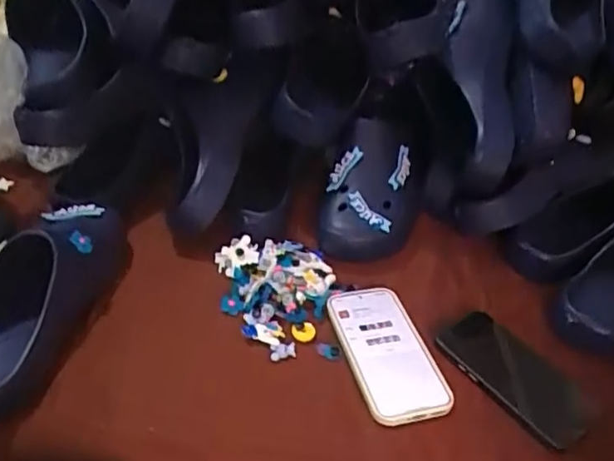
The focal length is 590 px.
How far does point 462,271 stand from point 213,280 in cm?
29.9

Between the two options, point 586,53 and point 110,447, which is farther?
point 586,53

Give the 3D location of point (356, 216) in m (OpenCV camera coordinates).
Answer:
(0.061, -0.017, 0.735)

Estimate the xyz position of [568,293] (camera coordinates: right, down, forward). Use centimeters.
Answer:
(30.7, 7.4, 69.8)

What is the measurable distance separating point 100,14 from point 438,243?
0.50m

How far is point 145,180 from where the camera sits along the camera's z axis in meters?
0.88

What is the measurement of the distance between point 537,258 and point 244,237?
35.7 centimetres

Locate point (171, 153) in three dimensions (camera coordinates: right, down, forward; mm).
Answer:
(-188, -107, 820)

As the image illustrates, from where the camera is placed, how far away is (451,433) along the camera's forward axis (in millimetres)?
560

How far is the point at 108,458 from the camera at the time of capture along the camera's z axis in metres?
0.52

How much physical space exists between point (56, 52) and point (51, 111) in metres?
0.07

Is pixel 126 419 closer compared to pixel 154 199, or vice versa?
pixel 126 419

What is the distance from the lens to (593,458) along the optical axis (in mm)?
537

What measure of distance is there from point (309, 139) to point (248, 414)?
0.37m

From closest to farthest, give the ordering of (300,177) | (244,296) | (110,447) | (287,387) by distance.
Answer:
(110,447), (287,387), (244,296), (300,177)

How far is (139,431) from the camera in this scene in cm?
53.0

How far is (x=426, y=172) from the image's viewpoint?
784mm

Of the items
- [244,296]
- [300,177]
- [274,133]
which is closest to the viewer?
[244,296]

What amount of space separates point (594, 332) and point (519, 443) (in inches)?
6.95

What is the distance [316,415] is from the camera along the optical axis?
1.796 ft

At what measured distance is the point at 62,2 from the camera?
0.70 metres

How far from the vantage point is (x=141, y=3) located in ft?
2.15

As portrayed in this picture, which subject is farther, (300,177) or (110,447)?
(300,177)
